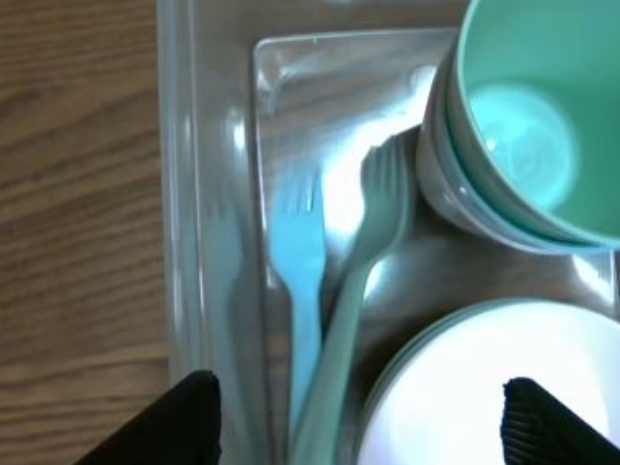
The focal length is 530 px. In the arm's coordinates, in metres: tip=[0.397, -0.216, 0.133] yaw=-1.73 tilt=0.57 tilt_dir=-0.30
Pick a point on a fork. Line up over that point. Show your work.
Fork: pixel (384, 172)
Going straight down, the gripper lands at: (336, 318)
Error right in the picture ≈ 0.021 m
Error up in the picture ≈ 0.065 m
Picture right, in the arm's axes = (cos(yaw), sin(yaw)) = (cos(-1.73), sin(-1.73)) = (-0.159, -0.987)
Picture up, in the arm's axes = (-sin(yaw), cos(yaw)) = (0.987, -0.159)
Move = error right · picture right + error up · picture up = 0.021 · (-0.159, -0.987) + 0.065 · (0.987, -0.159) = (0.061, -0.031) m
Goal = tip + move = (0.397, -0.216) + (0.061, -0.031) = (0.458, -0.247) m
Distance to move = √(0.061² + (-0.031)²) = 0.068 m
Lined up before moving (within 0.02 m)? 0.068 ≥ 0.02, so no
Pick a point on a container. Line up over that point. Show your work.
Container: pixel (292, 85)
Going straight down, the gripper lands at: (336, 318)
Error right in the picture ≈ -0.021 m
Error up in the picture ≈ 0.104 m
Picture right, in the arm's axes = (cos(yaw), sin(yaw)) = (cos(-1.73), sin(-1.73)) = (-0.159, -0.987)
Picture up, in the arm's axes = (-sin(yaw), cos(yaw)) = (0.987, -0.159)
Move = error right · picture right + error up · picture up = -0.021 · (-0.159, -0.987) + 0.104 · (0.987, -0.159) = (0.106, 0.004) m
Goal = tip + move = (0.397, -0.216) + (0.106, 0.004) = (0.503, -0.212) m
Distance to move = √(0.106² + 0.004²) = 0.106 m
Lined up before moving (within 0.02 m)? 0.106 ≥ 0.02, so no
